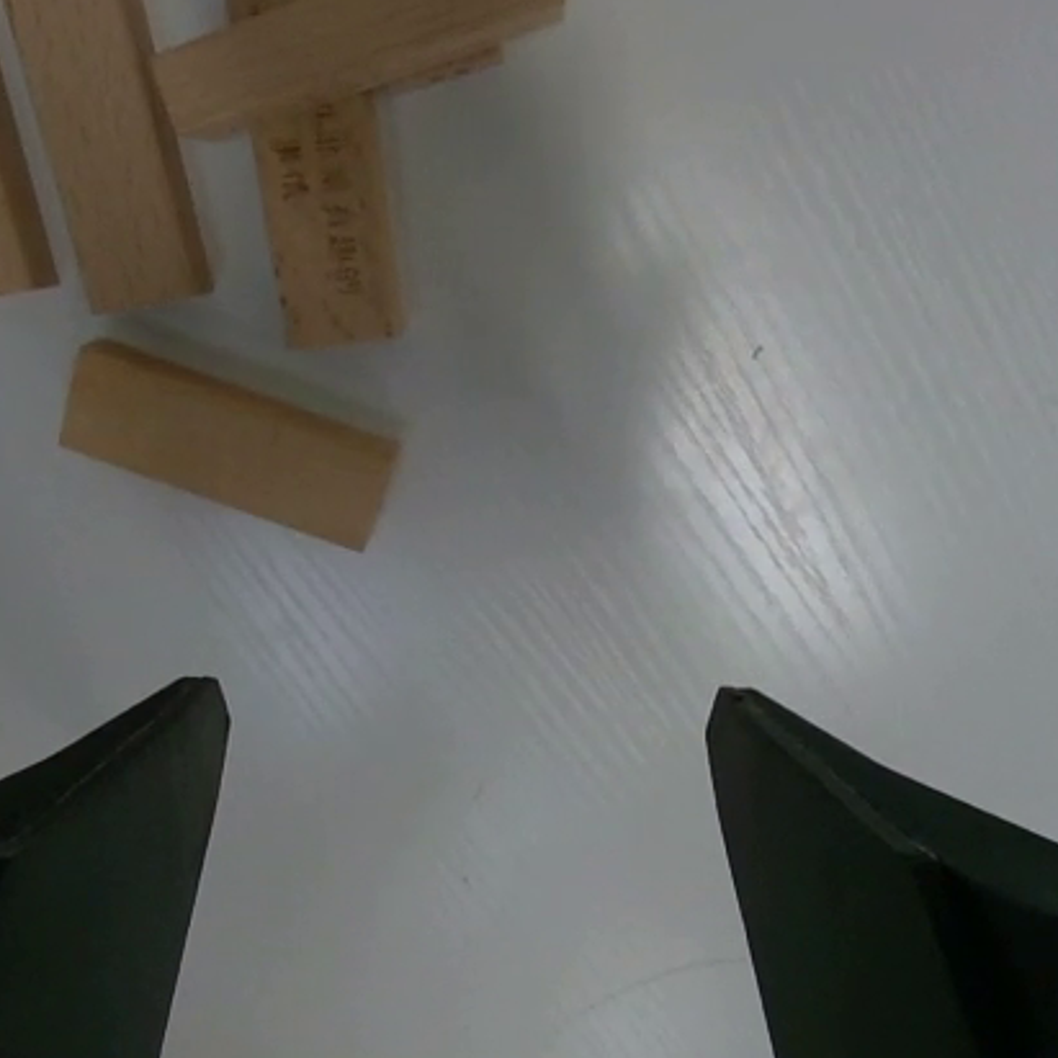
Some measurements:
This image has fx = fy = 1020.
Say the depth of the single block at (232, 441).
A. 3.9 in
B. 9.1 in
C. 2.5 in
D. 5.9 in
B
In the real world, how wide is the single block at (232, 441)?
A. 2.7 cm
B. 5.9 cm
A
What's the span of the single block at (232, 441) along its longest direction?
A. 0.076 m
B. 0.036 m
A
